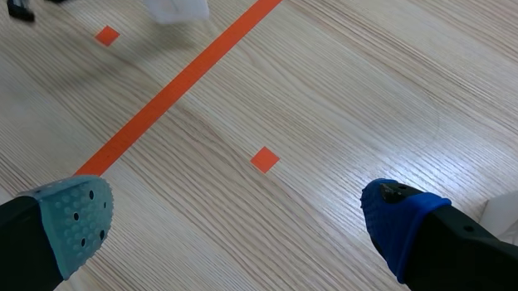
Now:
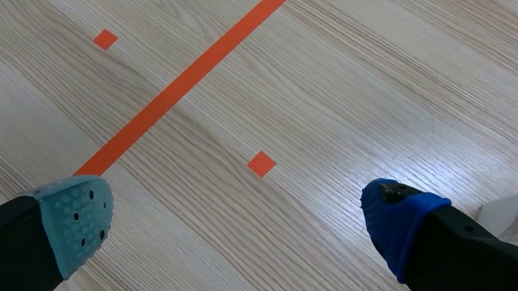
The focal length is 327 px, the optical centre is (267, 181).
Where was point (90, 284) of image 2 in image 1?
[94, 281]
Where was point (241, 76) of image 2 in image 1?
[244, 71]
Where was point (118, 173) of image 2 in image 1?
[121, 170]
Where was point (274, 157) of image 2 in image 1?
[277, 153]
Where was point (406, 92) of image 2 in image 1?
[410, 86]
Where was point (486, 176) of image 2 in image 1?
[492, 170]
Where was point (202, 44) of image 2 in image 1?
[205, 39]
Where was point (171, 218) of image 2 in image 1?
[174, 214]
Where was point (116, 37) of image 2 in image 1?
[118, 33]
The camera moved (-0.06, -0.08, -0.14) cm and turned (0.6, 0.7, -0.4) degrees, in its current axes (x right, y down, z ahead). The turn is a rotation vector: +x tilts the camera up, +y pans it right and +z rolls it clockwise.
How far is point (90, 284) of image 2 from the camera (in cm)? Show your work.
Match in image 1: (94, 281)
Lens distortion: small
With the camera's turn undone = (94, 281) rotated by (-0.6, -0.7, 0.4) degrees = (88, 284)
Disparity in x = 88 - 90 = -2 px, too small to triangulate
Depth ≈ 27.0 cm
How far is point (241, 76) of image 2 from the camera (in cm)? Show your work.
Match in image 1: (244, 71)
Lens distortion: small
With the camera's turn undone = (244, 71) rotated by (-0.6, -0.7, 0.4) degrees = (241, 75)
Disparity in y = 75 - 76 = -1 px, too small to triangulate
Depth ≈ 33.1 cm
